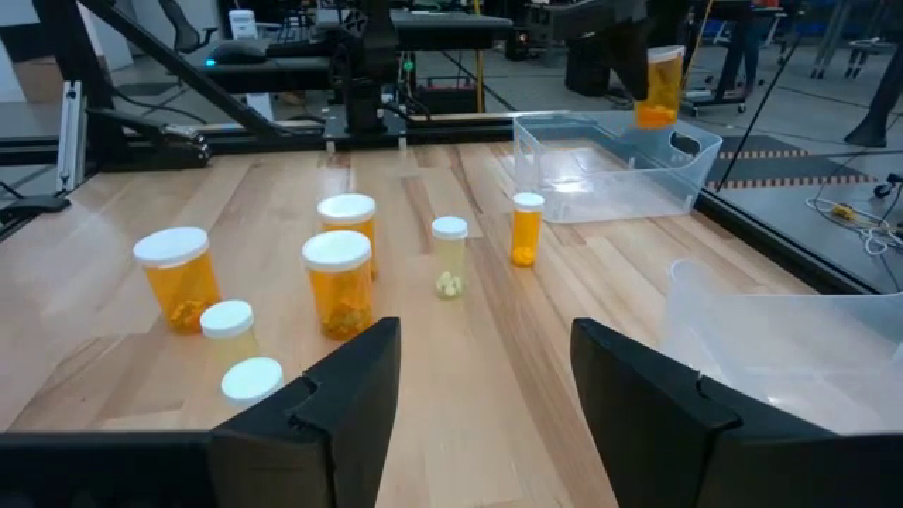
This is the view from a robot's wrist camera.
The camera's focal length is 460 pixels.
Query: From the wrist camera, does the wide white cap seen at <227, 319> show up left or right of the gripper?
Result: Pretty sure it's left.
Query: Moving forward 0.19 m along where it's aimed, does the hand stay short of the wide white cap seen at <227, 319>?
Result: no
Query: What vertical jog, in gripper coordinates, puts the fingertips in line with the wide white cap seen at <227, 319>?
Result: Move 0.065 m down.
